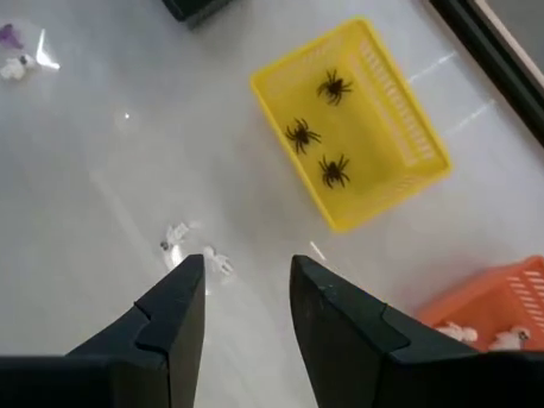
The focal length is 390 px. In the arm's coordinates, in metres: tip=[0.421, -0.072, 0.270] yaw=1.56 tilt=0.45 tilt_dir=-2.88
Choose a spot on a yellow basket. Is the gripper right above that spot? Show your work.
Yellow basket: pixel (373, 130)
Going straight down, the gripper lands at: (265, 253)
Gap right in the picture ≈ 0.103 m
Gap up in the picture ≈ 0.117 m
Picture right, in the arm's axes = (cos(yaw), sin(yaw)) = (cos(1.56), sin(1.56)) = (0.011, 1.000)
Picture up, in the arm's axes = (-sin(yaw), cos(yaw)) = (-1.000, 0.011)
Move = gap right × picture right + gap up × picture up = 0.103 × (0.011, 1.000) + 0.117 × (-1.000, 0.011) = (-0.116, 0.104) m
New position = tip + move = (0.421, -0.072) + (-0.116, 0.104) = (0.305, 0.032) m
Length of the move = √((-0.116)² + 0.104²) = 0.156 m
Lined up (within 0.02 m)? 0.156 ≥ 0.02, so no
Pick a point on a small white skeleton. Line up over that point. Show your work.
Small white skeleton: pixel (511, 339)
Going straight down, the gripper lands at: (265, 253)
Gap right in the picture ≈ 0.220 m
Gap up in the picture ≈ -0.075 m
Picture right, in the arm's axes = (cos(yaw), sin(yaw)) = (cos(1.56), sin(1.56)) = (0.011, 1.000)
Picture up, in the arm's axes = (-sin(yaw), cos(yaw)) = (-1.000, 0.011)
Move = gap right × picture right + gap up × picture up = 0.220 × (0.011, 1.000) + (-0.075) × (-1.000, 0.011) = (0.077, 0.219) m
New position = tip + move = (0.421, -0.072) + (0.077, 0.219) = (0.498, 0.147) m
Length of the move = √(0.077² + 0.219²) = 0.232 m
Lined up before moving (within 0.02 m)? 0.232 ≥ 0.02, so no
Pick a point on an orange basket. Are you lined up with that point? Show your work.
Orange basket: pixel (519, 295)
Going straight down, the gripper lands at: (265, 253)
Gap right in the picture ≈ 0.231 m
Gap up in the picture ≈ -0.037 m
Picture right, in the arm's axes = (cos(yaw), sin(yaw)) = (cos(1.56), sin(1.56)) = (0.011, 1.000)
Picture up, in the arm's axes = (-sin(yaw), cos(yaw)) = (-1.000, 0.011)
Move = gap right × picture right + gap up × picture up = 0.231 × (0.011, 1.000) + (-0.037) × (-1.000, 0.011) = (0.040, 0.231) m
New position = tip + move = (0.421, -0.072) + (0.040, 0.231) = (0.461, 0.159) m
Length of the move = √(0.040² + 0.231²) = 0.234 m
Lined up (within 0.02 m)? 0.234 ≥ 0.02, so no
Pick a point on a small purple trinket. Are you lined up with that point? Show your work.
Small purple trinket: pixel (6, 37)
Going straight down, the gripper lands at: (265, 253)
Gap right in the picture ≈ -0.265 m
Gap up in the picture ≈ 0.221 m
Picture right, in the arm's axes = (cos(yaw), sin(yaw)) = (cos(1.56), sin(1.56)) = (0.011, 1.000)
Picture up, in the arm's axes = (-sin(yaw), cos(yaw)) = (-1.000, 0.011)
Move = gap right × picture right + gap up × picture up = -0.265 × (0.011, 1.000) + 0.221 × (-1.000, 0.011) = (-0.224, -0.263) m
New position = tip + move = (0.421, -0.072) + (-0.224, -0.263) = (0.197, -0.335) m
Length of the move = √((-0.224)² + (-0.263)²) = 0.345 m
Lined up (within 0.02 m)? 0.345 ≥ 0.02, so no
